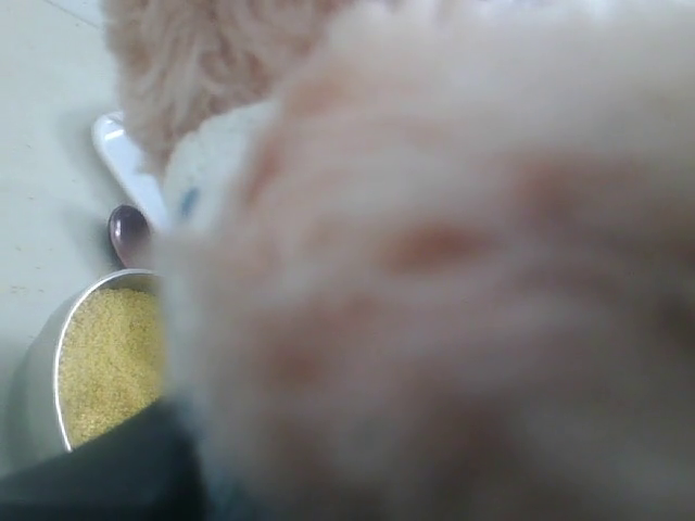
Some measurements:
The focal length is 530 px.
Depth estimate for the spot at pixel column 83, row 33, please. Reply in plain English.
Maybe 47.9 cm.
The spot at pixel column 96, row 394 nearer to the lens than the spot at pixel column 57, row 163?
yes
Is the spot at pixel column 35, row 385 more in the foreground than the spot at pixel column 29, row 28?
yes
